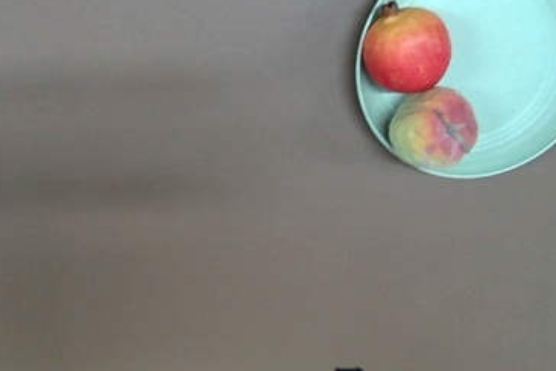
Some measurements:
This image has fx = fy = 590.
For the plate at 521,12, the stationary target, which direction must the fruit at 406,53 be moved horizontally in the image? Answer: right
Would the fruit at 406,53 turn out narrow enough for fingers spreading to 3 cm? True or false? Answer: false
